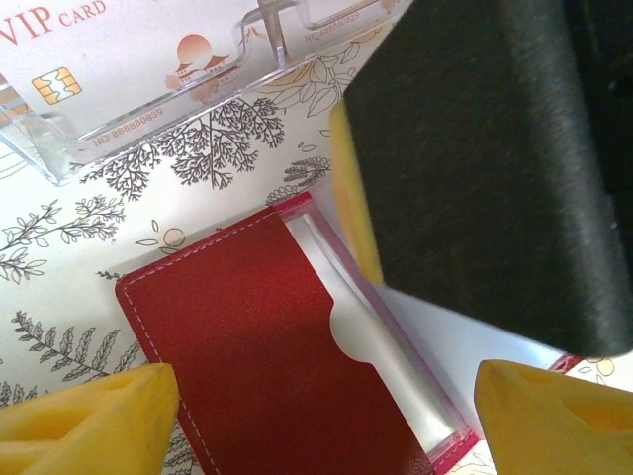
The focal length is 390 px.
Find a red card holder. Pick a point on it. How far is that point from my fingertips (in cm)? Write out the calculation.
Where the fingertips would meet: at (327, 379), depth ≈ 9.4 cm
Red card holder: at (233, 309), depth ≈ 12.5 cm
Forward = object depth - fingertip depth = 12.5 - 9.4 = 3.1 cm
Right of the fingertips ≈ -3.0 cm
Down from the fingertips ≈ -1.1 cm
Total distance = √(forward² + right² + down²) = √(3.1² + (-3.0)² + (-1.1)²) = 4.5 cm
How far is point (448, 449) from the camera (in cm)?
12.6
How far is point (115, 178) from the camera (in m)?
0.144
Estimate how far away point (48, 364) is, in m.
0.125
